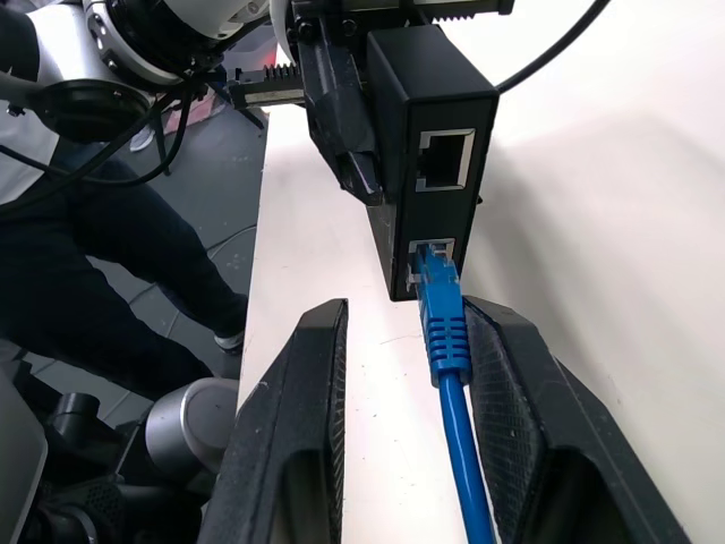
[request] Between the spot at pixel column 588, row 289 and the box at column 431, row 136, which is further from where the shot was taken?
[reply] spot at pixel column 588, row 289
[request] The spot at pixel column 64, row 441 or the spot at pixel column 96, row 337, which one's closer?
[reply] spot at pixel column 64, row 441
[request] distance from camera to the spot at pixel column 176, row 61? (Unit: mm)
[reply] 252
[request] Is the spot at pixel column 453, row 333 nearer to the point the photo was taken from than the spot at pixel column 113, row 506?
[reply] yes
